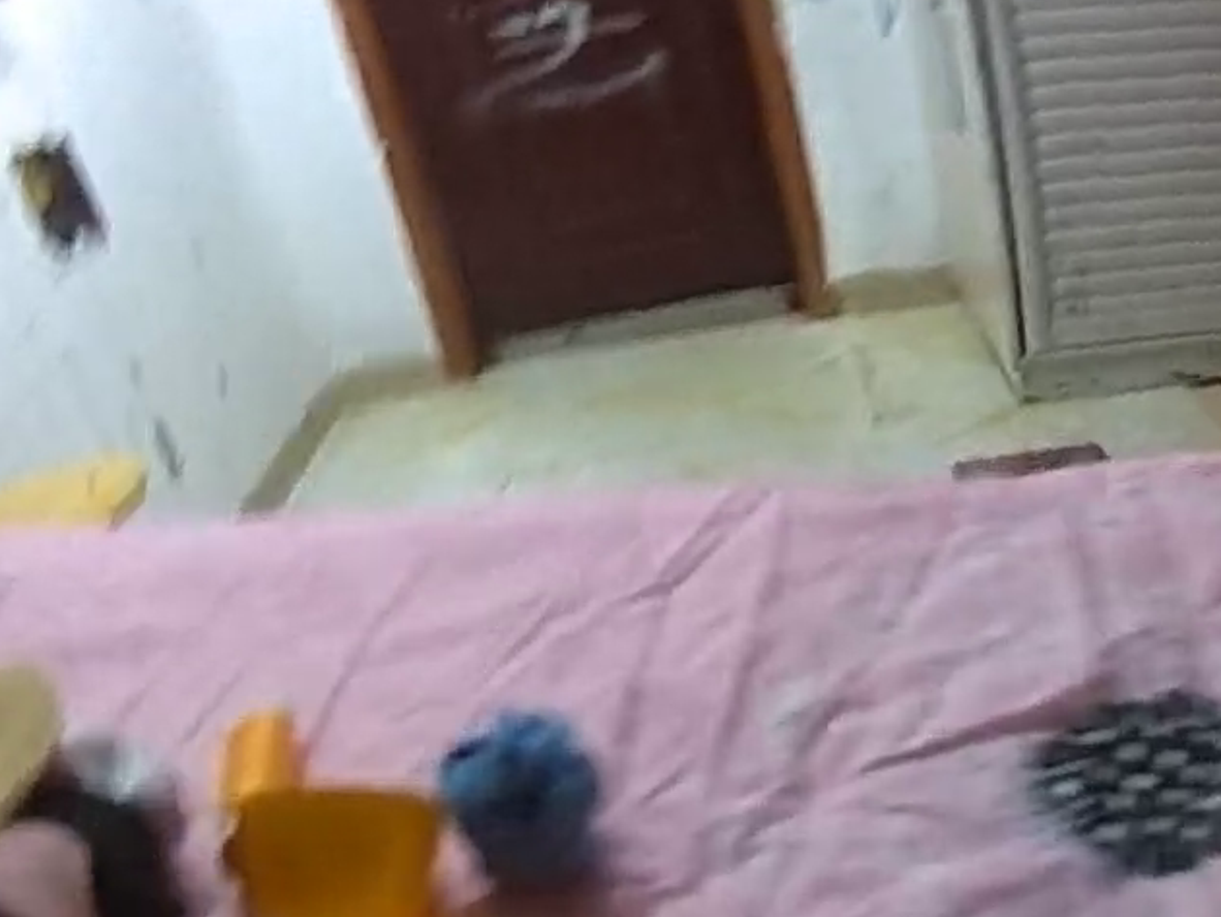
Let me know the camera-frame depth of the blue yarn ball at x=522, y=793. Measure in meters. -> about 0.225 meters
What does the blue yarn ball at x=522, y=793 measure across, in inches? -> about 1.1 inches
